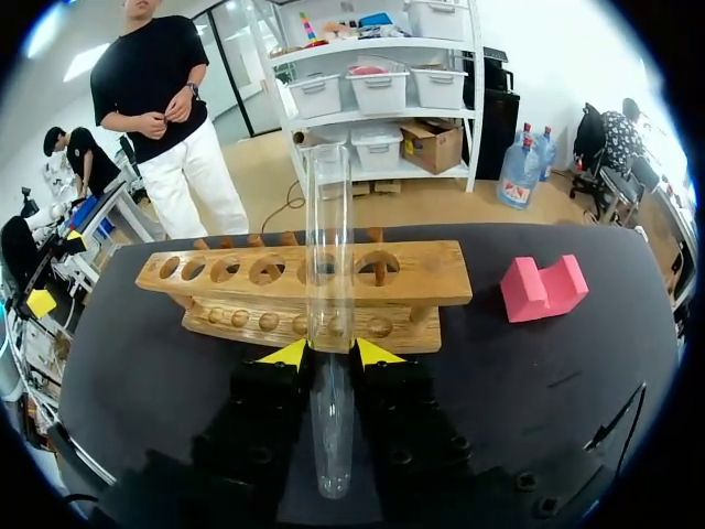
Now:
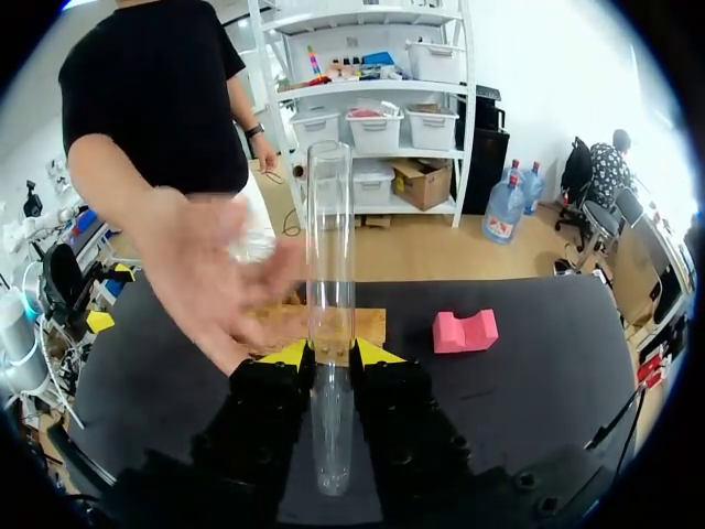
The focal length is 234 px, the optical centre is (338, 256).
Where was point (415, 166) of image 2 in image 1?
[424, 127]
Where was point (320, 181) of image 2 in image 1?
moved
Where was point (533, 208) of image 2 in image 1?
[547, 175]
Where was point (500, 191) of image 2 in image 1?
[515, 153]
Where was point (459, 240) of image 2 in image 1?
[475, 206]
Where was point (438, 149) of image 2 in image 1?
[448, 108]
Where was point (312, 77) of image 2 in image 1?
[307, 42]
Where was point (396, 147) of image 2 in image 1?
[402, 106]
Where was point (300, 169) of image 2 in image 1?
[300, 135]
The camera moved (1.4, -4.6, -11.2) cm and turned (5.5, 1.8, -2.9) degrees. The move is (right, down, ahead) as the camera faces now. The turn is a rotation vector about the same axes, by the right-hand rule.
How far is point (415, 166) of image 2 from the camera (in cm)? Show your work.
Match in image 1: (424, 127)
Lens distortion: too large to triangulate
Estimated depth ≈ 136.5 cm
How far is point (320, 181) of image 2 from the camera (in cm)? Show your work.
Match in image 1: it moved, so can't triangulate
Estimated depth ≈ 12.5 cm
